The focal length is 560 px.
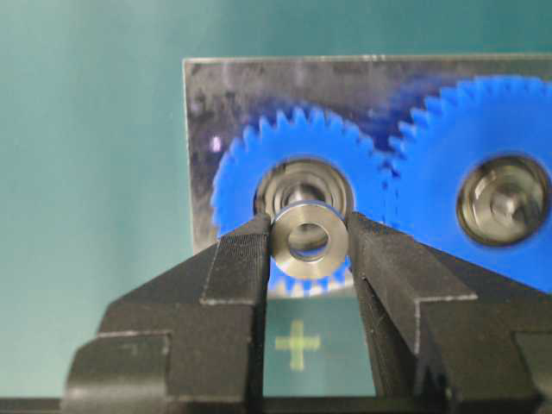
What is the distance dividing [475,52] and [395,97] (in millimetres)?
52

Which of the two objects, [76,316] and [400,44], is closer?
[400,44]

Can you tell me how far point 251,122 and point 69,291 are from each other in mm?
125

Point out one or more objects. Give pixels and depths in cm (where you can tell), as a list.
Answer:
- washer (308, 239)
- metal plate (260, 86): 22.5 cm

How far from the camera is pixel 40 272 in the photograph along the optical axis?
269 millimetres

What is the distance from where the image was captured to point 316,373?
0.939 ft

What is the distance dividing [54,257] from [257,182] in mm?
127

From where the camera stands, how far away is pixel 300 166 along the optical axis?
0.194m

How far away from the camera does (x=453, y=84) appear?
0.226 m

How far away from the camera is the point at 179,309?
0.092 meters

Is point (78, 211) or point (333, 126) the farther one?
point (78, 211)

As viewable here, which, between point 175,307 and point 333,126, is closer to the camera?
point 175,307

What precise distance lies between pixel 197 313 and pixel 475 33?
0.209 metres

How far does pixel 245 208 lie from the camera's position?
0.196 meters

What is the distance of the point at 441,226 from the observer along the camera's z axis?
0.650 ft

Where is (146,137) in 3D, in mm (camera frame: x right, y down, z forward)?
(-57, -35, 254)

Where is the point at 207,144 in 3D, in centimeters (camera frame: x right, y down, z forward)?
(-2.7, -2.9, 23.0)

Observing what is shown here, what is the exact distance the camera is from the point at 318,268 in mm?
168
